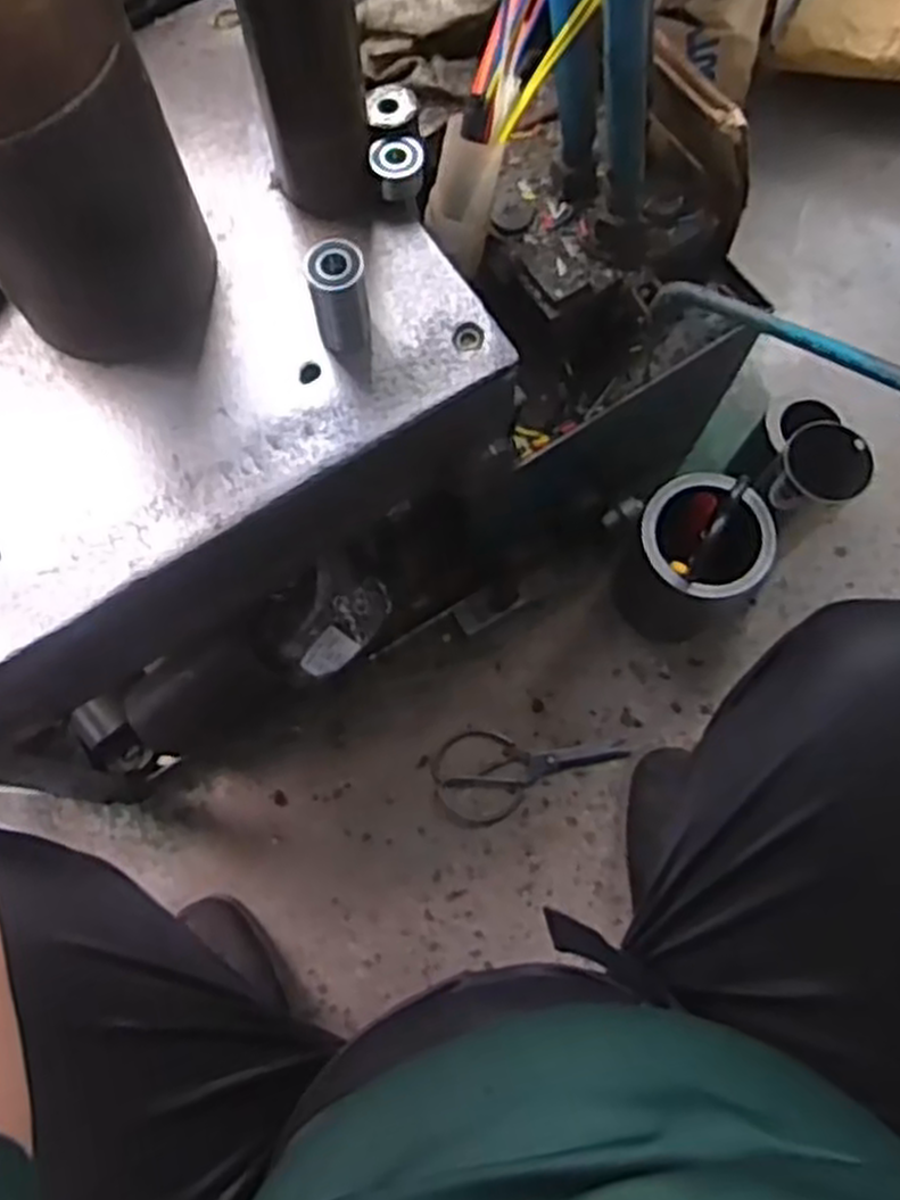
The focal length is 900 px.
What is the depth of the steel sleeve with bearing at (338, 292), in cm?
54.3
